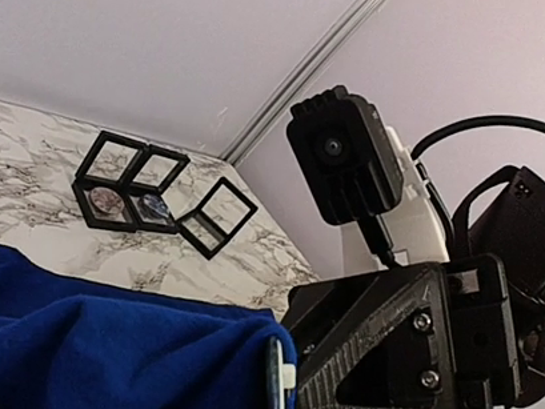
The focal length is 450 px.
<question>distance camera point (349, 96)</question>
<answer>~6.7 in</answer>
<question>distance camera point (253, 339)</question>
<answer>~4.0 in</answer>
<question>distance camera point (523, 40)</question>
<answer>~27.4 in</answer>
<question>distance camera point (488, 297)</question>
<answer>~6.2 in</answer>
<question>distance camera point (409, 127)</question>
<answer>~31.5 in</answer>
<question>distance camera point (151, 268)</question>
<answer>~19.3 in</answer>
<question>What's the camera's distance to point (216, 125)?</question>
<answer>~34.7 in</answer>
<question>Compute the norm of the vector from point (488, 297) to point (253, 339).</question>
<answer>~4.1 in</answer>
